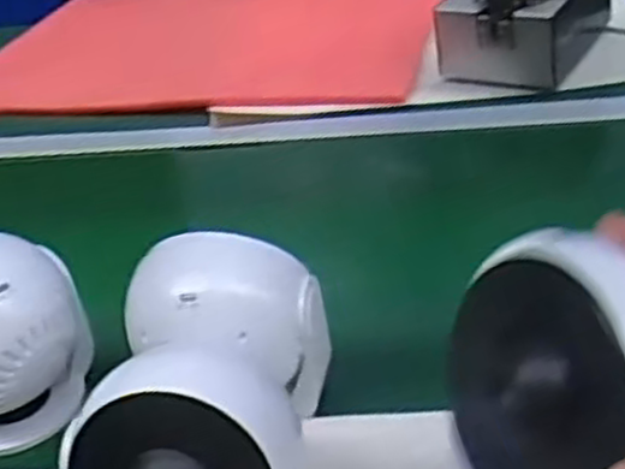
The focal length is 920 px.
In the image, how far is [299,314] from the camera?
20.52 inches

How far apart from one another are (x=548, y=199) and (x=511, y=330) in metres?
0.894

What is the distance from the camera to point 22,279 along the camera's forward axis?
0.546m

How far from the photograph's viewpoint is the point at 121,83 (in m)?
1.095

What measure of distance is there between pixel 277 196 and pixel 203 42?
15.87 inches

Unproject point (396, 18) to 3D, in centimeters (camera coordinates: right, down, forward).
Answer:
(9.8, -25.2, 106.6)

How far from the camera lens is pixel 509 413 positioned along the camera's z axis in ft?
1.056

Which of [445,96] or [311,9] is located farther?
[311,9]

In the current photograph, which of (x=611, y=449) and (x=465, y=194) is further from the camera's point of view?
(x=465, y=194)

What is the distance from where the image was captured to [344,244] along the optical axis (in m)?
1.458

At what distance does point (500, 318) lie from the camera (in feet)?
1.075

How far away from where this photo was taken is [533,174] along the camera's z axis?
1192mm

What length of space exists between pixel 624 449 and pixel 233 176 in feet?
4.150

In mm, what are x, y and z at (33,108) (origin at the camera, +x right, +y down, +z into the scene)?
(-323, -146, 1084)

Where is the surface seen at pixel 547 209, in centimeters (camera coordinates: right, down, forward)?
(30.5, -3.2, 118.0)

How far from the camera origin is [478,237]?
126.8 centimetres

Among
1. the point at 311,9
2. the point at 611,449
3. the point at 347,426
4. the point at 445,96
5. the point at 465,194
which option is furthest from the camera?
the point at 465,194

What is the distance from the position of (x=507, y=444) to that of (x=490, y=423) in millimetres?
11

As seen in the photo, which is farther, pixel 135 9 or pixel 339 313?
pixel 339 313

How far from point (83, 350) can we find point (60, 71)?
1.994ft

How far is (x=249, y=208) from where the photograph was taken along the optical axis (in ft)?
5.002

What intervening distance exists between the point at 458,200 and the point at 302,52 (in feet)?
1.113

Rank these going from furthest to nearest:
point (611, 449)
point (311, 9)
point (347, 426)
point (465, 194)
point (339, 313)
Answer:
point (339, 313), point (465, 194), point (311, 9), point (347, 426), point (611, 449)
